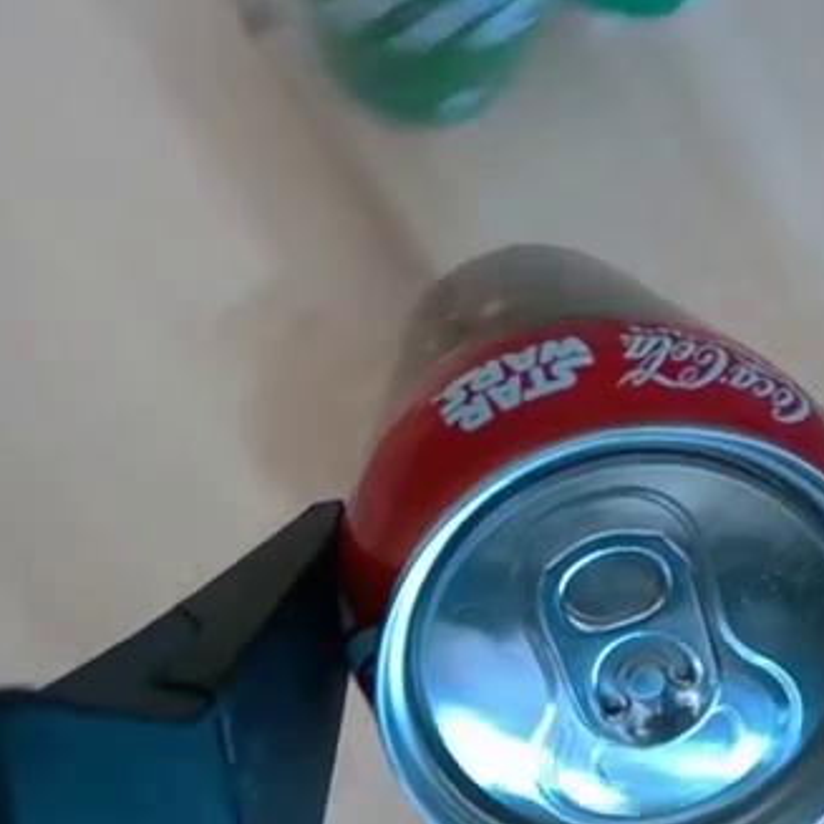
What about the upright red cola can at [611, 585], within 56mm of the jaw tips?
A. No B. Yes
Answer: B.
